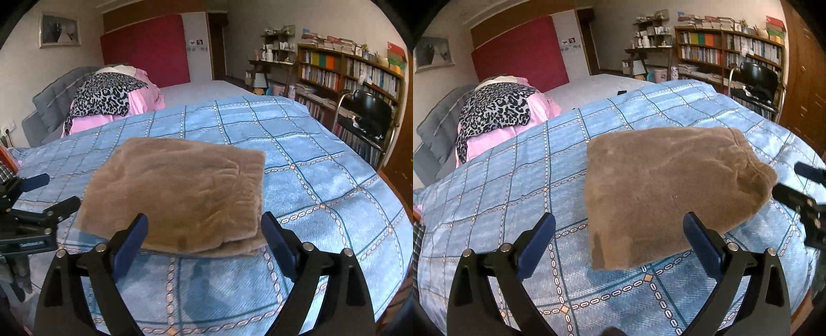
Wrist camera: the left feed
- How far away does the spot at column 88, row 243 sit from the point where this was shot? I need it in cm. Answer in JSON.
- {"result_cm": 21.8}
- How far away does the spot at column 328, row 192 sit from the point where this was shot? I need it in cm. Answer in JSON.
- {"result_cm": 24.3}
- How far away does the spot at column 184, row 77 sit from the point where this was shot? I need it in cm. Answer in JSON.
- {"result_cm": 293.3}
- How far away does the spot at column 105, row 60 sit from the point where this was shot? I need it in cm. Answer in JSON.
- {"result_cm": 233.2}
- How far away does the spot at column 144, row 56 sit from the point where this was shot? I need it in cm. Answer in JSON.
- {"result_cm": 249.6}
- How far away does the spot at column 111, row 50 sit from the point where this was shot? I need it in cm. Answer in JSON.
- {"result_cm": 221.6}
